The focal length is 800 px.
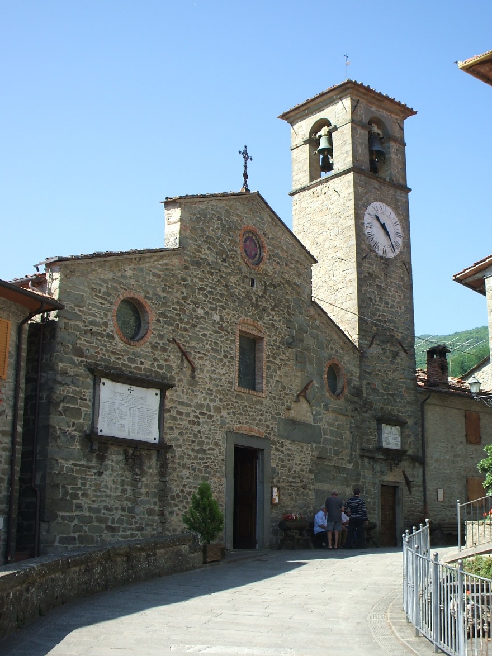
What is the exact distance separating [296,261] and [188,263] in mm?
3959

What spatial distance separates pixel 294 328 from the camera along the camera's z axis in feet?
62.4

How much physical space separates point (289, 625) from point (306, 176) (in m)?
17.0

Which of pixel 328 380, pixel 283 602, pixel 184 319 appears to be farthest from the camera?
pixel 328 380

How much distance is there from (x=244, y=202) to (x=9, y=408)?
26.4ft

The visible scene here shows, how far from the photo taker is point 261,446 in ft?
57.2

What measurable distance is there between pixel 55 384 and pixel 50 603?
5.33 meters

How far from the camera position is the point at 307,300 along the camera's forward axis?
1961 centimetres

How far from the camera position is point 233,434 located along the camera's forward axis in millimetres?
16819

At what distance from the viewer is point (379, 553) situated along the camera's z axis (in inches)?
609

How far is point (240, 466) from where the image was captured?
17790 millimetres

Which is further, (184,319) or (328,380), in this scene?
(328,380)

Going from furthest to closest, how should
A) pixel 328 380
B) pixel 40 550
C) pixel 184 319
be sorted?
pixel 328 380 > pixel 184 319 > pixel 40 550

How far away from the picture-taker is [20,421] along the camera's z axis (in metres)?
12.6

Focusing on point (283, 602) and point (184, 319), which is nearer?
point (283, 602)

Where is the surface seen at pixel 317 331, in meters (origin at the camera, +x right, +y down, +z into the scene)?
(1.77, 0.09, 19.72)

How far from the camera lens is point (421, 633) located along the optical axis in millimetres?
7598

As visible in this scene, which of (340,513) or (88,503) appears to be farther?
(340,513)

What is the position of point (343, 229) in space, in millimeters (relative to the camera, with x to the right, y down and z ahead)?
(2669, -2701, 21946)

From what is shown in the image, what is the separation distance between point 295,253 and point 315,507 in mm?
6066

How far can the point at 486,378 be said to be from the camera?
2561cm

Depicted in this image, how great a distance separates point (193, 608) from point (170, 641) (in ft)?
5.75

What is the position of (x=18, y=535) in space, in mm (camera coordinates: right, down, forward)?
(-3629, 3299, 12791)
